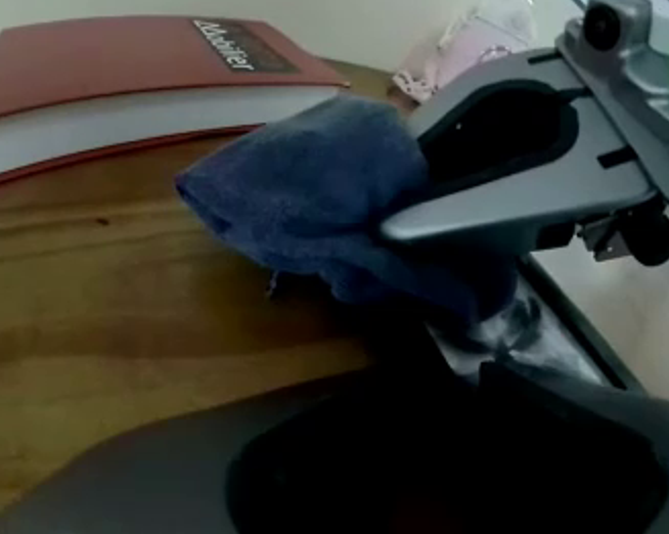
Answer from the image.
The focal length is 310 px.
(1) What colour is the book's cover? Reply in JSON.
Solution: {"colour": "reddish brown"}
(2) Camera distance of the spot at pixel (530,338)? Report lengths in millimeters.
Solution: 128 mm
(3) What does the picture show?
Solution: A grey robotic gripper is at a dark blue cloth on the edge of a wooden surface, with a thick hardcover book behind it.
(4) which one is more distant the dark blue soft-pile cloth at (295,203) or the spot at pixel (414,93)
Solution: the spot at pixel (414,93)
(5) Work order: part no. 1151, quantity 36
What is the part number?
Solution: Part no. 1151
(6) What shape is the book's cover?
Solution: The book's cover is rectangular.
